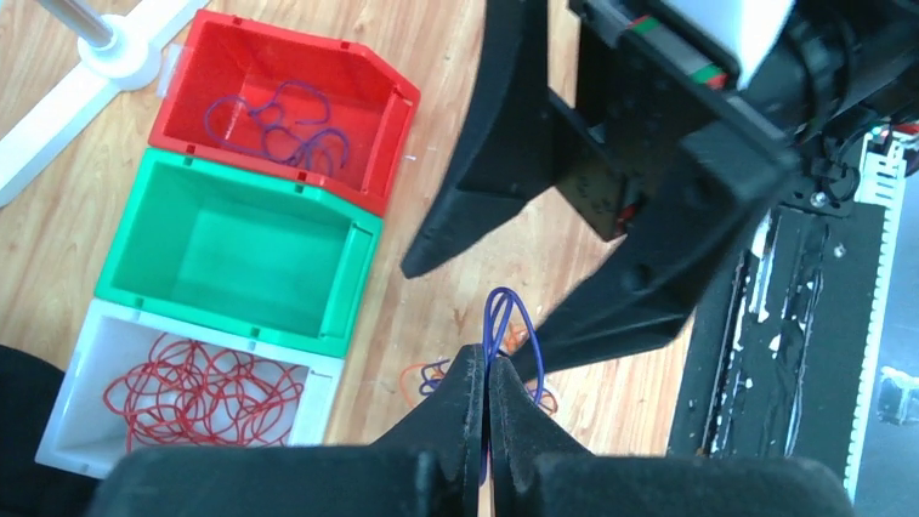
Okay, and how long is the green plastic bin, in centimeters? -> 18.5
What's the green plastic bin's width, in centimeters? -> 12.0
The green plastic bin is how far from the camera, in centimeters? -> 46.4
